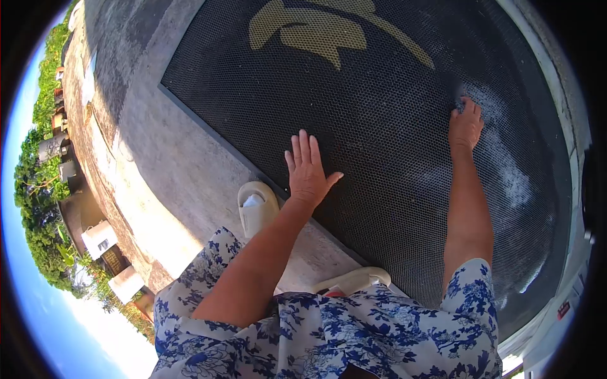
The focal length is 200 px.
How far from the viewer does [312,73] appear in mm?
391

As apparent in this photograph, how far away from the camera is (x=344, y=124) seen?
42.7 cm

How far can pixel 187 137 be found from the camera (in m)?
0.569

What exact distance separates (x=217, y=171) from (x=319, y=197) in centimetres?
36.2

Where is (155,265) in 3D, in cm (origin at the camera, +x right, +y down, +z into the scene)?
(-114.3, 56.7, 115.9)

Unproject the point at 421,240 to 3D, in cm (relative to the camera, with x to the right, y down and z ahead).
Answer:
(35.7, 13.7, 47.7)

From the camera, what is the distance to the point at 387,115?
393mm

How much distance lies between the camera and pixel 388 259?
535mm

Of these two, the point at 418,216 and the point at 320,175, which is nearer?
the point at 320,175

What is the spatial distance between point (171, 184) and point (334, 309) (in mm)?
746

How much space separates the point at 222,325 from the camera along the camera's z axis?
17.5 cm

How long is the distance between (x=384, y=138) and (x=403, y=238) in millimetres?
287

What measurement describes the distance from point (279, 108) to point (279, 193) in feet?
0.772

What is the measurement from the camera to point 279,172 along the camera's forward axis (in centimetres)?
52.6

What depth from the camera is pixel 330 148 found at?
0.456 meters

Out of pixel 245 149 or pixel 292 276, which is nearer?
pixel 245 149

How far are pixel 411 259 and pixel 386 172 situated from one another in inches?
11.63

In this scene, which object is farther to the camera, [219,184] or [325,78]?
[219,184]

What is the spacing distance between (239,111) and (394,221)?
20.39 inches

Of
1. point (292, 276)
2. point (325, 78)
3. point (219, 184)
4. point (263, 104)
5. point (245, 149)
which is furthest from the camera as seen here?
point (292, 276)

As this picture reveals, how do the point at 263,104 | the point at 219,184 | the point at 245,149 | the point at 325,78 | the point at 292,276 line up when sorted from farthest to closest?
the point at 292,276
the point at 219,184
the point at 245,149
the point at 263,104
the point at 325,78

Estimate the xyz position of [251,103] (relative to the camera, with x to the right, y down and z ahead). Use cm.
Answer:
(-12.6, -23.8, 46.4)

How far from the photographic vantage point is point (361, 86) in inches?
14.98
